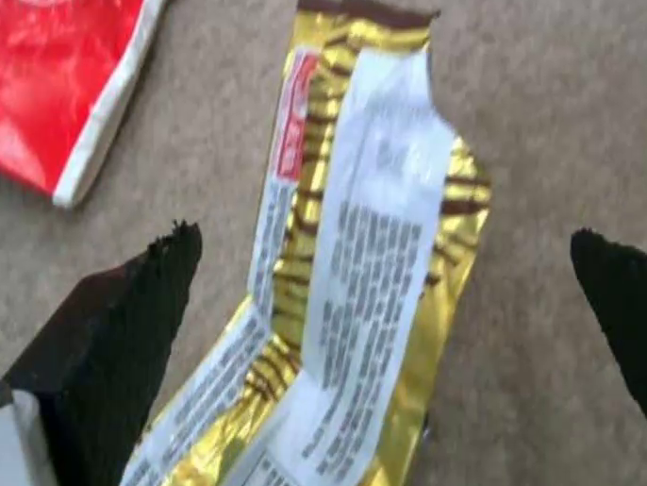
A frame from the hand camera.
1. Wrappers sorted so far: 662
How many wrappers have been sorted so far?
662 wrappers
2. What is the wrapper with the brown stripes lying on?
A brownish-grey surface
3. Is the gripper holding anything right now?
No, nothing
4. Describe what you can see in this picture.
A crumpled gold wrapper with brown stripes and white panels of small print lies on a plain brownish-grey surface. Part of a red packet with a white edge shows in the top left corner. Dark gripper fingers reach in from the left and right sides.
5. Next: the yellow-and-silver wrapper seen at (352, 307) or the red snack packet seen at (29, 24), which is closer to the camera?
The yellow-and-silver wrapper, by the look of it.
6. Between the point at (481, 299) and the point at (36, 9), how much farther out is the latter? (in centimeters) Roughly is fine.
Something like 6 cm.
